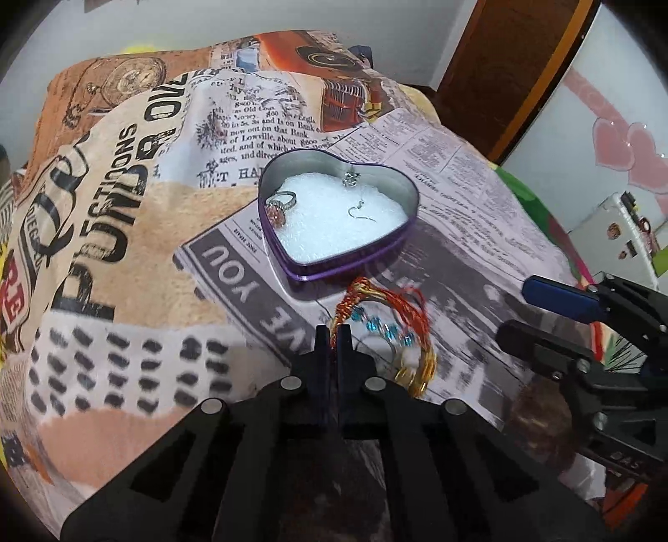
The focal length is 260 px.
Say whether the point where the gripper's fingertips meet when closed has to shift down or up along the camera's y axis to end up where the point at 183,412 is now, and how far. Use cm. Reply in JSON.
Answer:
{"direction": "down", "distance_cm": 2.3}

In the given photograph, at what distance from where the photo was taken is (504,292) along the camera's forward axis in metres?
0.15

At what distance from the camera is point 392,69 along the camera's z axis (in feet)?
4.59

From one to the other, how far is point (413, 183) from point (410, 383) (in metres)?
0.12

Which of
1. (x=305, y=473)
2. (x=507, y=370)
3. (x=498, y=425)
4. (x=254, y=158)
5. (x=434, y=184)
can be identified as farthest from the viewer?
(x=434, y=184)

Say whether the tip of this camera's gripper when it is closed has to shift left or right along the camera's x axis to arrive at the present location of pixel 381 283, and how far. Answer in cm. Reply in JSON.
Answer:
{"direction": "right", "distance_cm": 2.8}

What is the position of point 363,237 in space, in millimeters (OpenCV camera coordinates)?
(16, -17, 142)

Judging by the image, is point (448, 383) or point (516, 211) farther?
point (516, 211)

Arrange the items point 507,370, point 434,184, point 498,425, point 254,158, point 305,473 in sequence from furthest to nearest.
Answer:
point 434,184, point 254,158, point 507,370, point 498,425, point 305,473

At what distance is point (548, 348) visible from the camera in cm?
8.0

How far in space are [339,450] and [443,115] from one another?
2.27 metres

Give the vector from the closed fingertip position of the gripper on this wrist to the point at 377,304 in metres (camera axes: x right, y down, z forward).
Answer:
(0.024, -0.015, 0.009)

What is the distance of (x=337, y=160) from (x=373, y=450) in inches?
6.85

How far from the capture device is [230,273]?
142 mm

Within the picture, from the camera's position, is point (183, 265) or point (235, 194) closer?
point (183, 265)

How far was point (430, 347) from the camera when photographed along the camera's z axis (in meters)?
0.13

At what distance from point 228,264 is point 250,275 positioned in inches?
0.61

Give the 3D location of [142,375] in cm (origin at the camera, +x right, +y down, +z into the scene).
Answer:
(-8.7, 4.8, 8.4)

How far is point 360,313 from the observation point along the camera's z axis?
135 millimetres

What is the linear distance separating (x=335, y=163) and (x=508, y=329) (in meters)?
0.15

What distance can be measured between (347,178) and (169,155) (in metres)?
0.14

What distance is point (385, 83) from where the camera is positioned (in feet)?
1.14

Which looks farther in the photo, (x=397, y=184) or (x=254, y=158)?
(x=254, y=158)

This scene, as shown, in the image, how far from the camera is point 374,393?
0.250ft

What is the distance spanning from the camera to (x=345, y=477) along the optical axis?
0.258 feet

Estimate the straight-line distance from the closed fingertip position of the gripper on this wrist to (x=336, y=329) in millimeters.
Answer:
5

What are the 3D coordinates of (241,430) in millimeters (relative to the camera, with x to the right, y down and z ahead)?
(-27, 48, 61)
